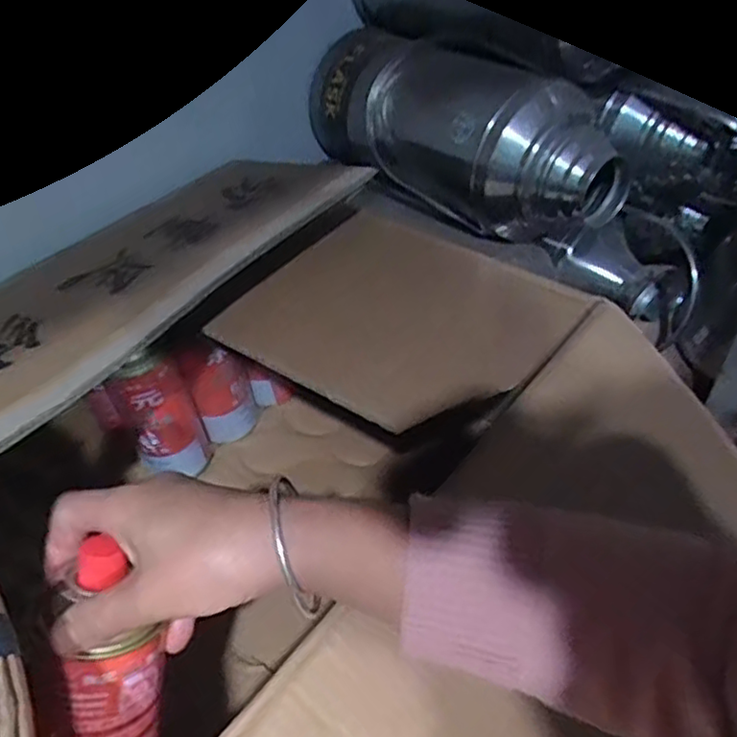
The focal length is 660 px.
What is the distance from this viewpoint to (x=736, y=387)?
2.363 ft

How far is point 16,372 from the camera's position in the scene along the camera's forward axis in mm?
466

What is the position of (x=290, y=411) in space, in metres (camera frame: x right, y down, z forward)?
(-0.087, 0.048, 0.740)

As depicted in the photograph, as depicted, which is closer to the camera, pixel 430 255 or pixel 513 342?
pixel 513 342

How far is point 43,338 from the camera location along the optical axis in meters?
0.498

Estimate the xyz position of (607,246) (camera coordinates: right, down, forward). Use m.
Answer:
(0.282, -0.144, 0.783)

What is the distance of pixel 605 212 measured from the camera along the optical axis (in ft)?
2.104

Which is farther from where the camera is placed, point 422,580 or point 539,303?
point 539,303

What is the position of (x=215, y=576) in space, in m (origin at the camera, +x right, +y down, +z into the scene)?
(-0.067, 0.091, 0.290)

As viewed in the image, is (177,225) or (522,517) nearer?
(522,517)

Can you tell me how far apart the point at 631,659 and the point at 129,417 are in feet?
1.586

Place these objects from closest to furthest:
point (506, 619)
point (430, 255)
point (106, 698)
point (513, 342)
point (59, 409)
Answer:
point (506, 619)
point (106, 698)
point (59, 409)
point (513, 342)
point (430, 255)

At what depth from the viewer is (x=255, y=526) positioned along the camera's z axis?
0.292m

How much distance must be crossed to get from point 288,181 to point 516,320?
10.41 inches

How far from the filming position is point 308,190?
603mm

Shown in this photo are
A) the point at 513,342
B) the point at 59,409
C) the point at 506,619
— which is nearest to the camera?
the point at 506,619

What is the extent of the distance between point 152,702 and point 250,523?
13.0 centimetres

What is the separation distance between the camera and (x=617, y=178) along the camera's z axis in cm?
60.9

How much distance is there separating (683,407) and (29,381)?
19.52 inches

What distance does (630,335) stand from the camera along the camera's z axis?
1.765 feet

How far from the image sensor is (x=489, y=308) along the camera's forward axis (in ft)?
1.771

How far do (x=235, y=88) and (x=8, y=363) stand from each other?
511mm

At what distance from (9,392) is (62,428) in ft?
0.934
